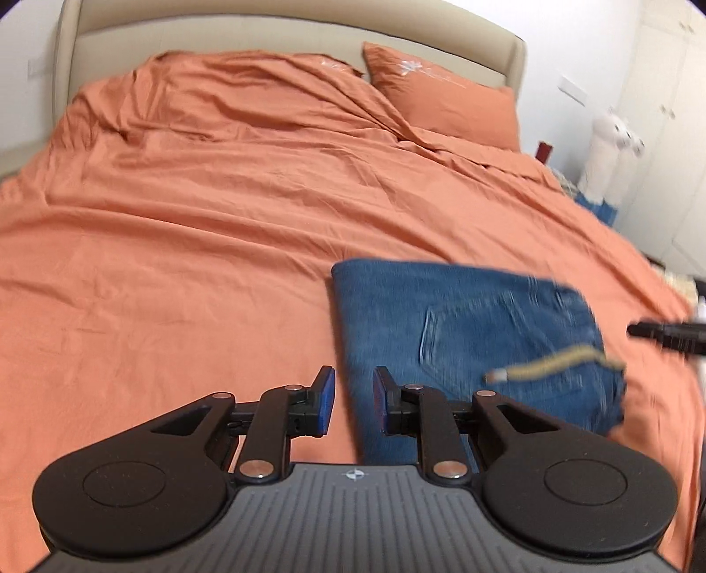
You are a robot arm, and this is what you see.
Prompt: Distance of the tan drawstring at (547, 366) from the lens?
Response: 264 millimetres.

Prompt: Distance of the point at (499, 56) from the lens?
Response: 1093 millimetres.

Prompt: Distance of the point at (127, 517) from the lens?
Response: 38 millimetres.

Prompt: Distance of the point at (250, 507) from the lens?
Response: 49 millimetres.

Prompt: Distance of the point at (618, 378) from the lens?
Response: 262 millimetres.

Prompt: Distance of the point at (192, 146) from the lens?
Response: 549 millimetres.

